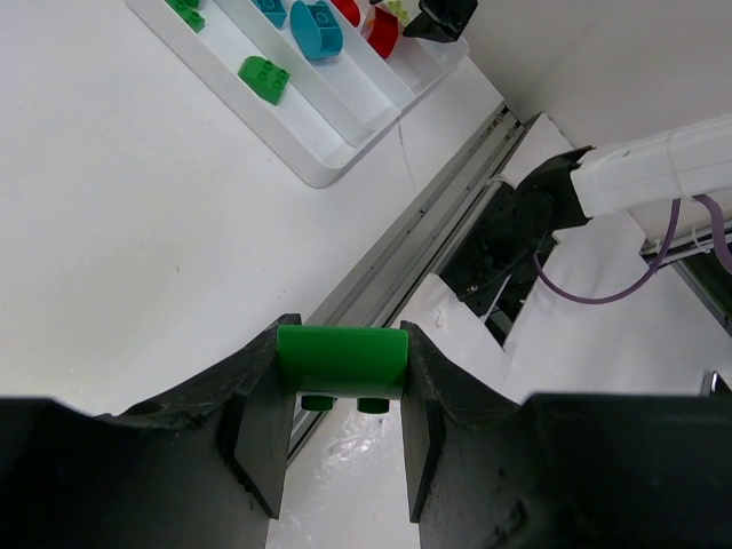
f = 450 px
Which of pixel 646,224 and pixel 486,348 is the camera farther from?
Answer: pixel 646,224
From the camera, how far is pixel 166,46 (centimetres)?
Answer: 42.9 cm
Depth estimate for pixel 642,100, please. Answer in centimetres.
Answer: 62.6 cm
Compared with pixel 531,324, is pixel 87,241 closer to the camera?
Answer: yes
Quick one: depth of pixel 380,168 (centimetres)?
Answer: 51.5 cm
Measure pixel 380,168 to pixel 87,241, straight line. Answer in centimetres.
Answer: 30.4 cm
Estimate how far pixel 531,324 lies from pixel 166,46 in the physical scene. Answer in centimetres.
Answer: 50.4 cm
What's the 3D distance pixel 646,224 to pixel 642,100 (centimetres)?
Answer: 21.1 cm
